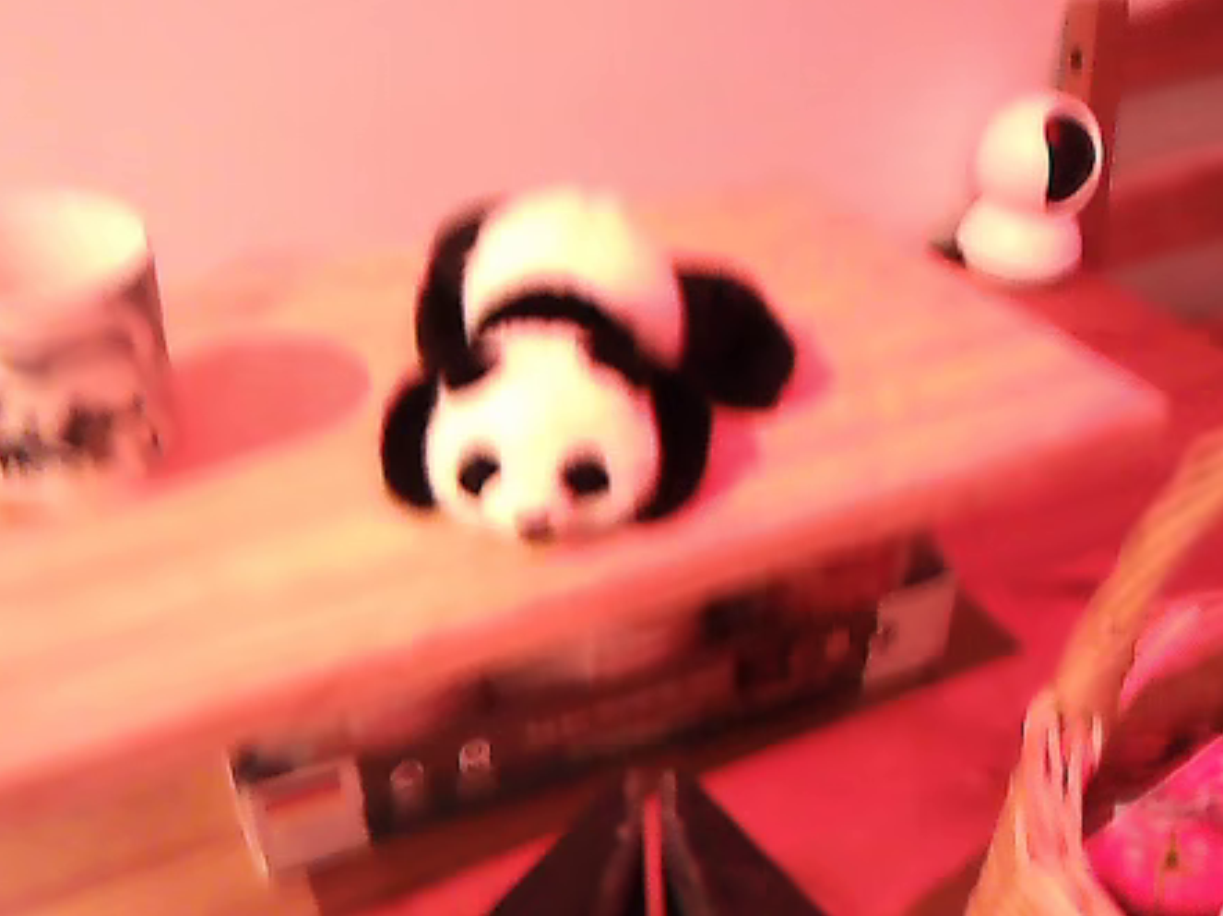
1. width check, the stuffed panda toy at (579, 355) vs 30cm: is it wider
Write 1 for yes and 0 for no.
0
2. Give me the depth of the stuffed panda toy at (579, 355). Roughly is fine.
The stuffed panda toy at (579, 355) lies at roughly 0.41m from the camera.
